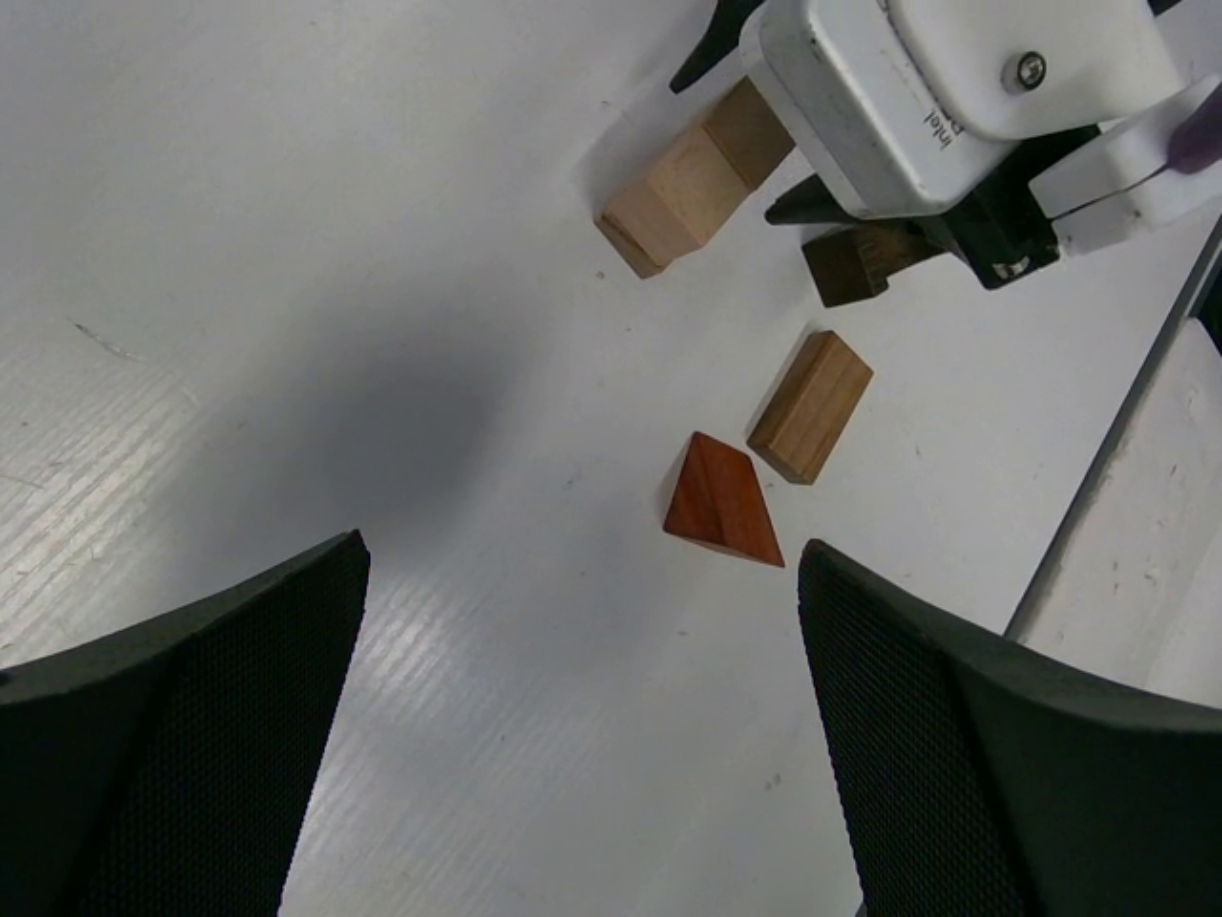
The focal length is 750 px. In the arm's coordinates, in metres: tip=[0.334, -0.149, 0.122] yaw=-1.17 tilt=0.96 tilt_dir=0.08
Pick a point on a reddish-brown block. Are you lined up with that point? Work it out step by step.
Reddish-brown block: at (718, 511)
Going straight down, the gripper lands at: (449, 516)
Offset right in the image ≈ 0.090 m
Offset up in the image ≈ 0.002 m
Image right, in the arm's axes = (cos(yaw), sin(yaw)) = (cos(-1.17), sin(-1.17)) = (0.390, -0.921)
Image up, in the arm's axes = (-sin(yaw), cos(yaw)) = (0.921, 0.390)
Move = offset right · image right + offset up · image up = 0.090 · (0.390, -0.921) + 0.002 · (0.921, 0.390) = (0.037, -0.082) m
Target = tip + move = (0.334, -0.149) + (0.037, -0.082) = (0.371, -0.231) m
Distance to move = √(0.037² + (-0.082)²) = 0.090 m
Lined up (within 0.02 m)? 0.090 ≥ 0.02, so no
